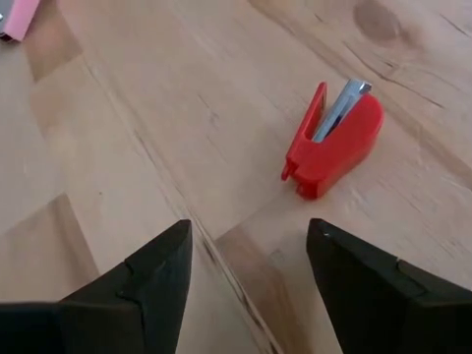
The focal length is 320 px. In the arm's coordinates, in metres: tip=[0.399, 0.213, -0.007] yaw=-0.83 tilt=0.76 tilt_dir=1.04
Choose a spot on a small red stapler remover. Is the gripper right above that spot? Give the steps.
Small red stapler remover: at (331, 147)
Spot straight below the gripper: (254, 232)
Offset right in the image ≈ 0.027 m
Offset up in the image ≈ 0.022 m
Image right, in the arm's axes = (cos(yaw), sin(yaw)) = (cos(-0.83), sin(-0.83)) = (0.675, -0.738)
Image up, in the arm's axes = (-sin(yaw), cos(yaw)) = (0.738, 0.675)
Move = offset right × image right + offset up × image up = 0.027 × (0.675, -0.738) + 0.022 × (0.738, 0.675) = (0.034, -0.005) m
Goal = tip + move = (0.399, 0.213) + (0.034, -0.005) = (0.433, 0.208) m
Length of the move = √(0.034² + (-0.005)²) = 0.034 m
Lined up (within 0.02 m)? 0.034 ≥ 0.02, so no
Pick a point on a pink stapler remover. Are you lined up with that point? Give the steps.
Pink stapler remover: at (6, 29)
Spot straight below the gripper: (254, 232)
Offset right in the image ≈ -0.122 m
Offset up in the image ≈ 0.106 m
Image right, in the arm's axes = (cos(yaw), sin(yaw)) = (cos(-0.83), sin(-0.83)) = (0.675, -0.738)
Image up, in the arm's axes = (-sin(yaw), cos(yaw)) = (0.738, 0.675)
Move = offset right × image right + offset up × image up = -0.122 × (0.675, -0.738) + 0.106 × (0.738, 0.675) = (-0.004, 0.162) m
Goal = tip + move = (0.399, 0.213) + (-0.004, 0.162) = (0.395, 0.375) m
Length of the move = √((-0.004)² + 0.162²) = 0.162 m
Lined up (within 0.02 m)? 0.162 ≥ 0.02, so no
